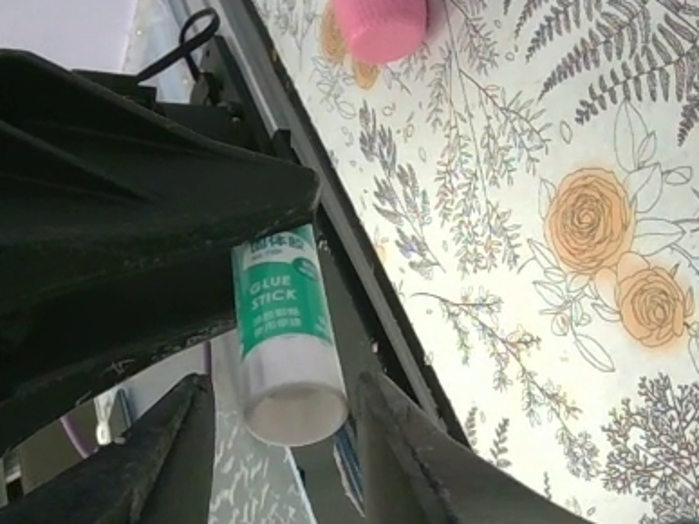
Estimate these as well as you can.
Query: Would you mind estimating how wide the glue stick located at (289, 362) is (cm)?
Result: ~1.8 cm
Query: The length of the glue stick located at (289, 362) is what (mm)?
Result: ~46 mm
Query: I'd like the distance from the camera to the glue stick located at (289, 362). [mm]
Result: ~145 mm
